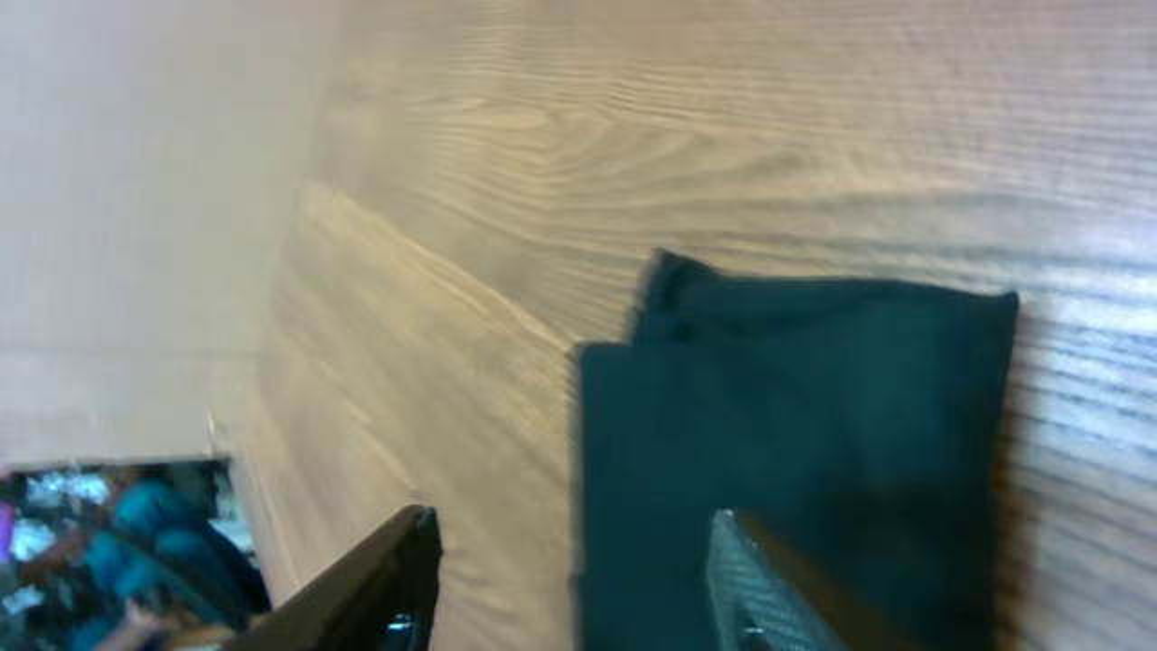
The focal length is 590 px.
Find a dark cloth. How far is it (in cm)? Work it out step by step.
Position in the image: (792, 400)
Edge pixels: (583, 448), (989, 477)
Size in the image = √((989 − 583)² + (477 − 448)²) = 407 px
Physical size ≈ 16.5 cm
Distance = focal length × physical size / size in the image = 590 × 16.5 / 407 = 23.9 cm
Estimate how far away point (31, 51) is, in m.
0.566
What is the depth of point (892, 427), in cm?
19.7
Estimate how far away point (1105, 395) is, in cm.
16.9
